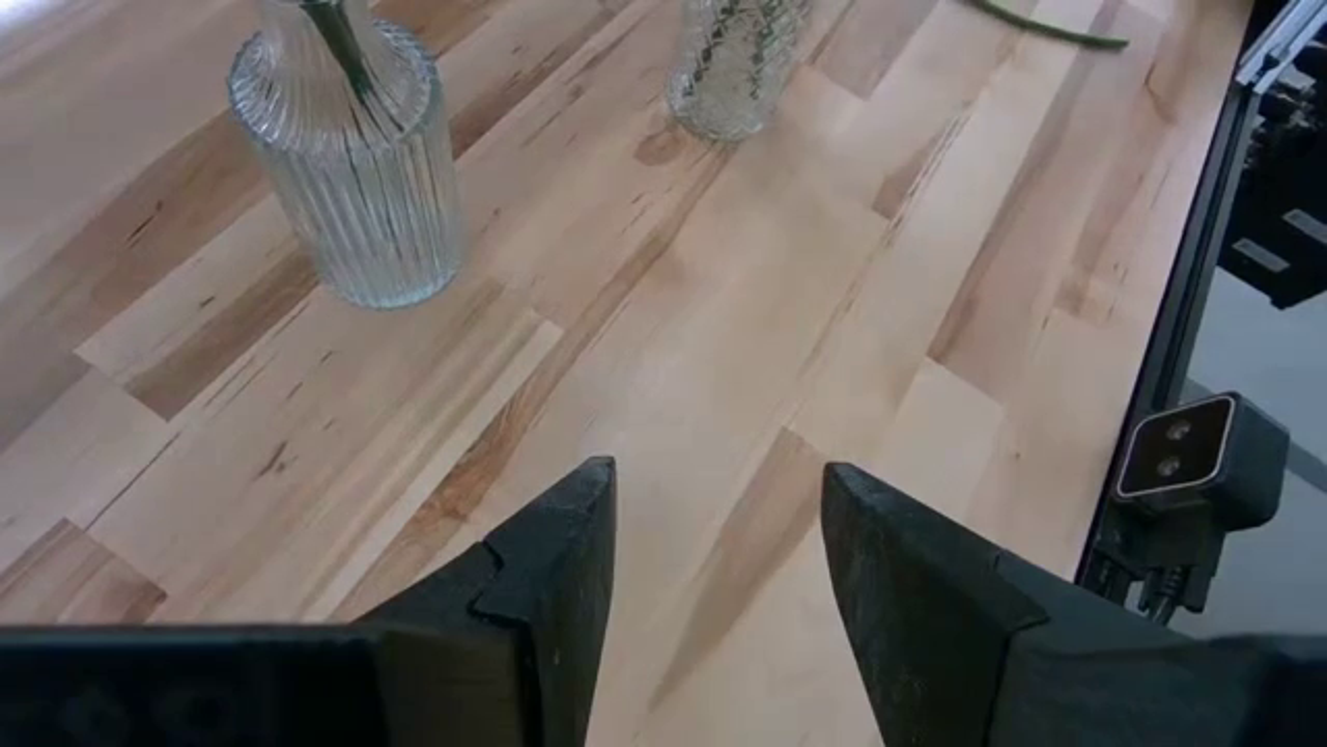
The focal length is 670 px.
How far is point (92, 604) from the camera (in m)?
0.204
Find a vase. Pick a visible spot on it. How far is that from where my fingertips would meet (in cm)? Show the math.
Where the fingertips would meet: pixel (730, 496), depth ≈ 11.0 cm
Vase: pixel (334, 73), depth ≈ 17.8 cm
Ahead = object depth − fingertip depth = 17.8 − 11.0 = 6.8 cm
Right of the fingertips ≈ -9.9 cm
Down from the fingertips ≈ -10.1 cm
Straight-line distance = √(ahead² + right² + down²) = √(6.8² + (-9.9)² + (-10.1)²) = 15.7 cm
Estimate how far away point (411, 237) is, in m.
0.230
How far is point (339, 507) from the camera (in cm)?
22.8
